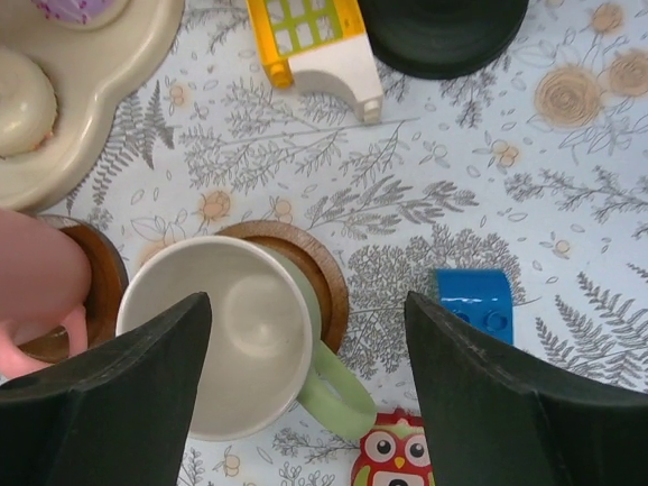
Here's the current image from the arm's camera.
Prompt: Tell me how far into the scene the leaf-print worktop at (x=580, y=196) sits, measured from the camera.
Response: ~27.2 cm

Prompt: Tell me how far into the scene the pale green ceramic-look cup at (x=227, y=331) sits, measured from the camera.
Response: ~28.1 cm

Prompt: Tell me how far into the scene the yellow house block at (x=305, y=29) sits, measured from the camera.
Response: ~29.2 cm

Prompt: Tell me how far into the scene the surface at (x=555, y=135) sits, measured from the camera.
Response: ~27.6 cm

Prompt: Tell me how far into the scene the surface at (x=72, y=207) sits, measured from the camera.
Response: ~29.7 cm

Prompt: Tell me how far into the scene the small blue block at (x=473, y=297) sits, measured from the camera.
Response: ~20.0 cm

